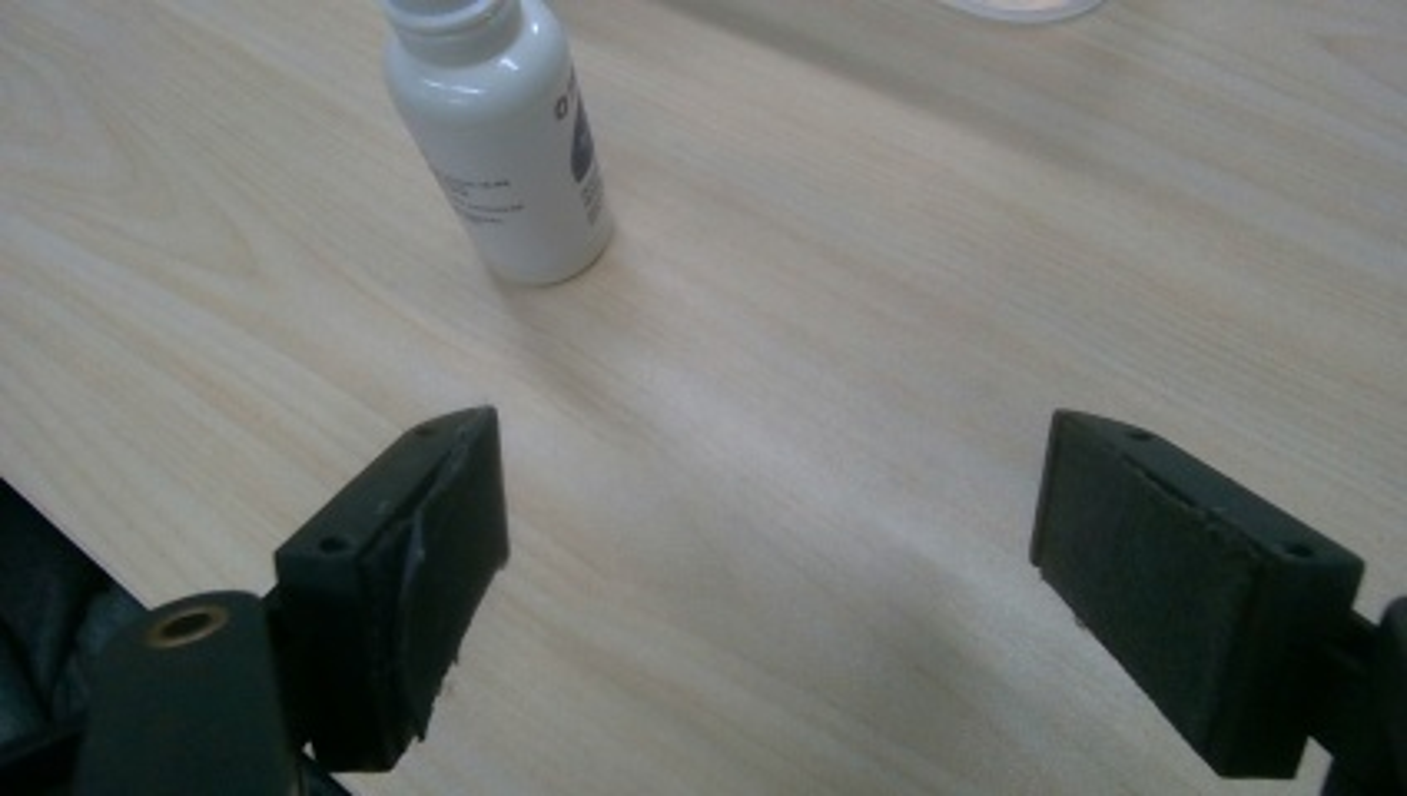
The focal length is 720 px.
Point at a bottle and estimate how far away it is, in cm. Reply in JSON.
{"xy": [502, 140], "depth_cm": 12.0}
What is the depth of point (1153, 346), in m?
0.14
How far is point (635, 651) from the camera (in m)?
0.12
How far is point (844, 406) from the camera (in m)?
0.14
